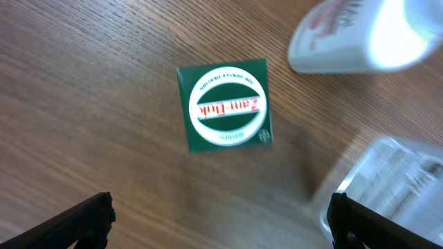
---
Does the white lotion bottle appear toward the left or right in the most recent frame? Right.
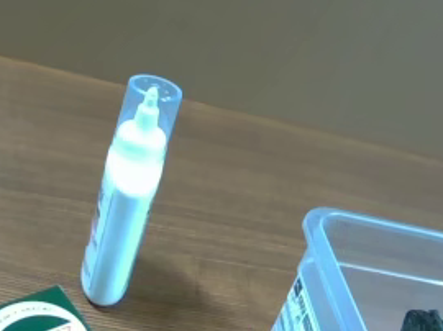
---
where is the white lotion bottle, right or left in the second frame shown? Left.
